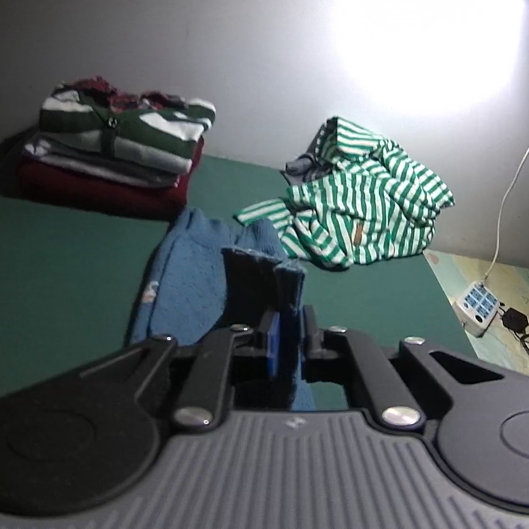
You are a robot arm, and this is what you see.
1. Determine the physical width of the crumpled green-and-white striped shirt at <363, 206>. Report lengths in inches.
11.8
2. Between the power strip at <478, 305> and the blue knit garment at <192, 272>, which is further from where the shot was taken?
power strip
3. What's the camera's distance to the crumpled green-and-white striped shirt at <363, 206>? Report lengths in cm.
58.2
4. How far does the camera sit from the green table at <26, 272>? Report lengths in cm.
31.0
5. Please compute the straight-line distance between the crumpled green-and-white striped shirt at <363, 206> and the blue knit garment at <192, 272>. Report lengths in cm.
31.1
